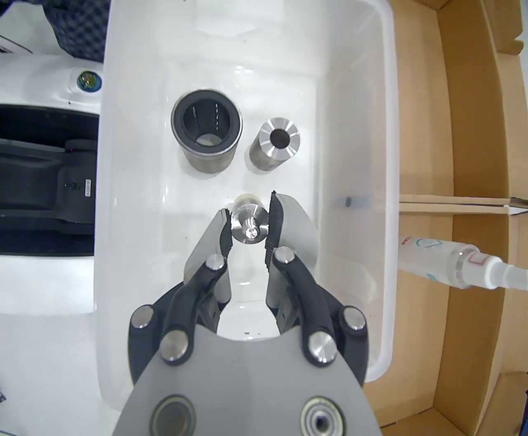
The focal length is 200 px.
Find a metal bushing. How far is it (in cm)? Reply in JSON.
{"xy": [206, 122], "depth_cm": 16.9}
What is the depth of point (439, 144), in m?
0.261
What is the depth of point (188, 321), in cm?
6.3
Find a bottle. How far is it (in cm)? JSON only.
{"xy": [453, 264], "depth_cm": 15.3}
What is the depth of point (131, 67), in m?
0.140
